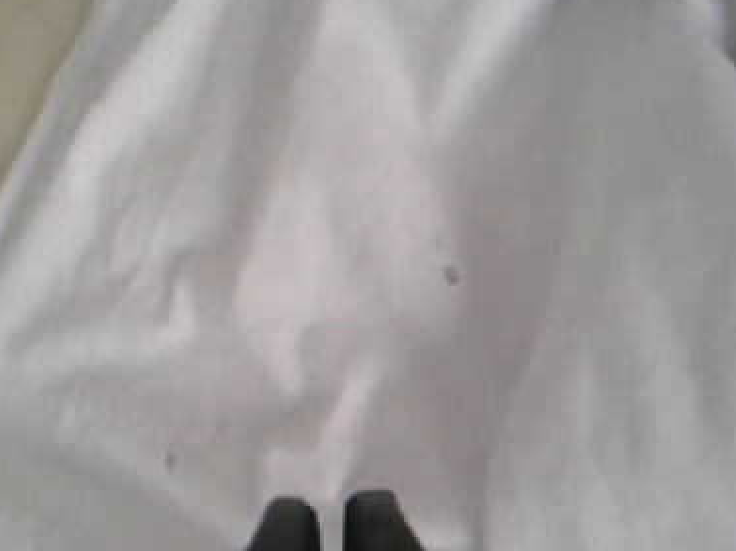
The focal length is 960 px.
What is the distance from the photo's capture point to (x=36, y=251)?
1.092ft

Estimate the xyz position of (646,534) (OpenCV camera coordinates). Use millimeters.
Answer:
(53, 49, 186)

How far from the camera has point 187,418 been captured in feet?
0.96

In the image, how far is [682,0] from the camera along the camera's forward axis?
20.8 centimetres

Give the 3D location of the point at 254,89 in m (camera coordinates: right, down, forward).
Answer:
(-0.034, -0.055, 0.288)

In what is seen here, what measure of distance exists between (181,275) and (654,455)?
0.17 metres

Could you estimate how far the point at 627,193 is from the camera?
198 mm

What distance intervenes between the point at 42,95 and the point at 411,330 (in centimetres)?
19.8

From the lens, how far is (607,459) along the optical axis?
0.19 m

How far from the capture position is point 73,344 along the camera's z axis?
32.6 centimetres

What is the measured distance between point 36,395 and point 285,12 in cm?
15.9

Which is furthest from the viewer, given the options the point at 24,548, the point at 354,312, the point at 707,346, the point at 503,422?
the point at 24,548

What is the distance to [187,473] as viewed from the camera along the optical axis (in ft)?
0.95

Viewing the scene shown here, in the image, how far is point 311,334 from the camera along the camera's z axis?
0.875ft

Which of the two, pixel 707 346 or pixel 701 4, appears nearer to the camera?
pixel 707 346

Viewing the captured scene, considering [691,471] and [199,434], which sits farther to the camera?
[199,434]

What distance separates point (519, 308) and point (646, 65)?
6.2cm
